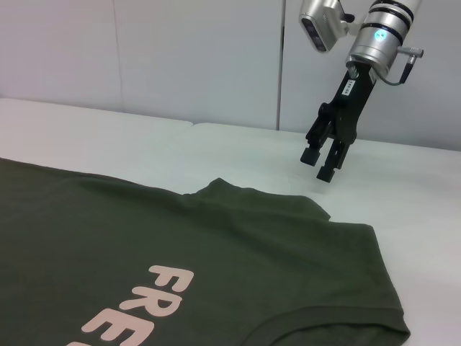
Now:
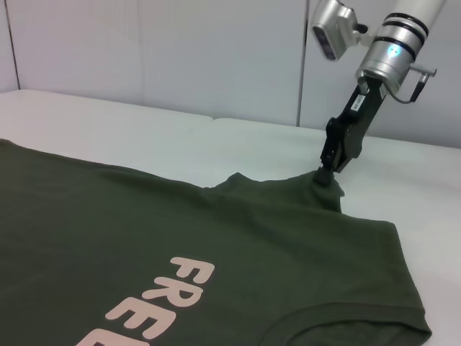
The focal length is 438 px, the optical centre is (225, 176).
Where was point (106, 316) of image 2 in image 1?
[83, 328]
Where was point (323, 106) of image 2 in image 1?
[302, 109]
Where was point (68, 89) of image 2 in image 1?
[46, 98]
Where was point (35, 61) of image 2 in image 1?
[12, 70]
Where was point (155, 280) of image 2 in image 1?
[133, 290]
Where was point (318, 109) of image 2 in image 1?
[297, 112]
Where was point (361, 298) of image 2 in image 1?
[340, 301]
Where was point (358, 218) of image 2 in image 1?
[337, 220]
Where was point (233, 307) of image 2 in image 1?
[212, 315]
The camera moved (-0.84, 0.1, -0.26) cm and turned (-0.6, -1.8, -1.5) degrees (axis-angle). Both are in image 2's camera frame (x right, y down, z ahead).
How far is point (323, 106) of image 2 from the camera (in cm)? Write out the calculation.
Same point in image 1: (302, 109)
Lens distortion: small
Without the rotation = (302, 109) rotated by (0.6, 1.8, 1.5) degrees = (318, 106)
Shift in x = 318 - 323 = -5 px, too small to triangulate
Depth ≈ 84.4 cm
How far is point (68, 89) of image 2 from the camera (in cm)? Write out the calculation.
Same point in image 1: (46, 98)
Lens distortion: small
Without the rotation = (46, 98) rotated by (0.6, 1.8, 1.5) degrees = (64, 90)
Shift in x = 64 - 68 = -4 px, too small to triangulate
Depth ≈ 106.6 cm
